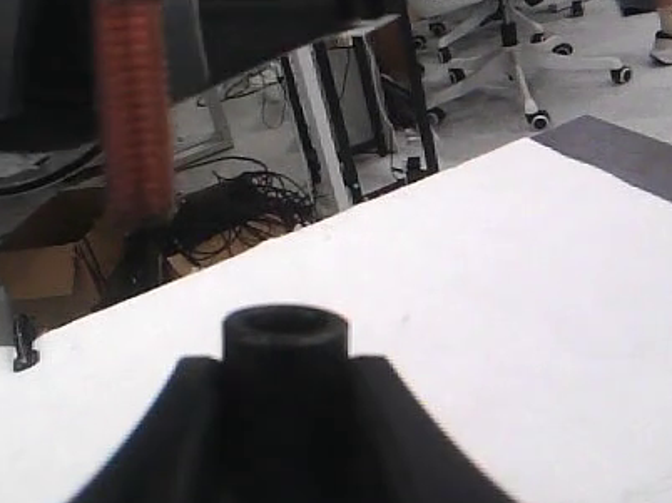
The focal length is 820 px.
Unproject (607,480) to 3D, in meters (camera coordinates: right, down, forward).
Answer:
(0.141, 0.119, 0.454)

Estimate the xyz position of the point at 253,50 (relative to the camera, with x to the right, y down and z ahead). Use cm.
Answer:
(-1.8, -4.5, 18.1)

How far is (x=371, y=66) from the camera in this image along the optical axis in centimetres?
237.2

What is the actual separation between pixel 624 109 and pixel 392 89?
25.83 inches

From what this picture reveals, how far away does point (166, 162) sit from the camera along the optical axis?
0.339ft

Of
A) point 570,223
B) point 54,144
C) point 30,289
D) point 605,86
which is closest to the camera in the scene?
point 54,144

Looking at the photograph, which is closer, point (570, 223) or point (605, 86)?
point (570, 223)

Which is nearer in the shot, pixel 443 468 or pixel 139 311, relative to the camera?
pixel 443 468

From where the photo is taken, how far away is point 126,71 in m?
0.10

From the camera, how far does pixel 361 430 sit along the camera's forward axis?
10.3 cm

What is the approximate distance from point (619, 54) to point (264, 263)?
7.402ft

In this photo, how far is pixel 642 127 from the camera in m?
2.23

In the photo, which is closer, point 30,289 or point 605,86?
point 30,289

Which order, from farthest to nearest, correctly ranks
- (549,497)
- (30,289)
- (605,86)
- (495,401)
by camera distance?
(605,86) > (30,289) > (495,401) > (549,497)

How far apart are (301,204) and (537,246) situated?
4.714ft

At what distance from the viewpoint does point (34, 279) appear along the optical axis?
195.4 cm

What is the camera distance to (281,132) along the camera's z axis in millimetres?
2803

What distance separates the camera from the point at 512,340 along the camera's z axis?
1.866 ft

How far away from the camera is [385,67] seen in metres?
2.50

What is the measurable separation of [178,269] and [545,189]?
1.24 m

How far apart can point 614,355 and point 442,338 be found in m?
0.11

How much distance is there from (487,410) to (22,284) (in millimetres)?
1683

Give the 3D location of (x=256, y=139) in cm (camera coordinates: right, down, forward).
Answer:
(-27.4, -38.7, 281.5)
